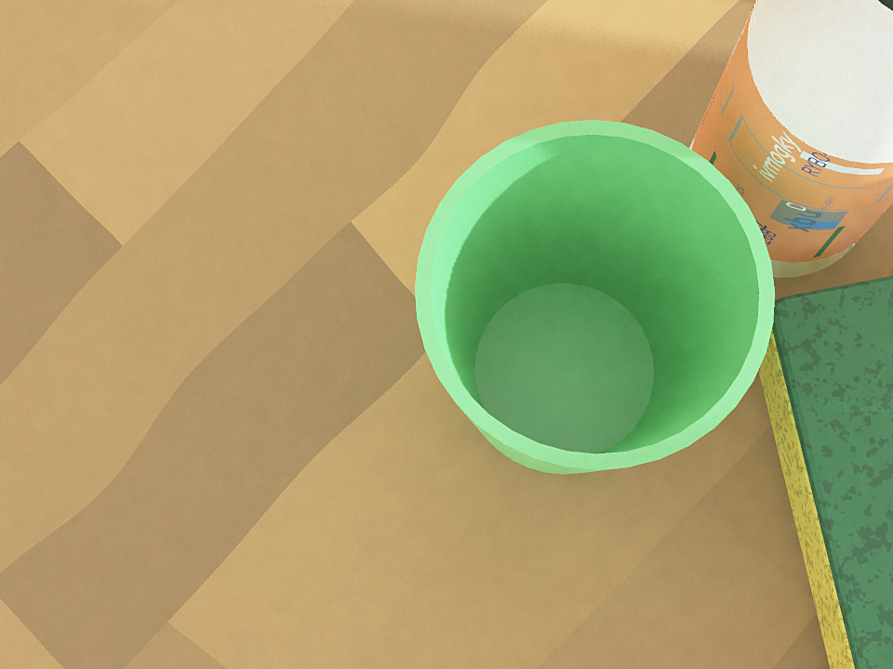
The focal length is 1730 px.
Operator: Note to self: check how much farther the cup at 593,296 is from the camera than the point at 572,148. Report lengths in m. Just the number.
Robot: 0.07
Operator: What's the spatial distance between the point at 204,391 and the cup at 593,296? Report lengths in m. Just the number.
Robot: 0.10
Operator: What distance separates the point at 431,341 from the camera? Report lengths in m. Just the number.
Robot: 0.33
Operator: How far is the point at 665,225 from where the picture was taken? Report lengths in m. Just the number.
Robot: 0.37
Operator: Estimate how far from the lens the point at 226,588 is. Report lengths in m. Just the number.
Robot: 0.40
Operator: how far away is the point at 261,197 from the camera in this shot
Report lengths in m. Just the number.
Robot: 0.42
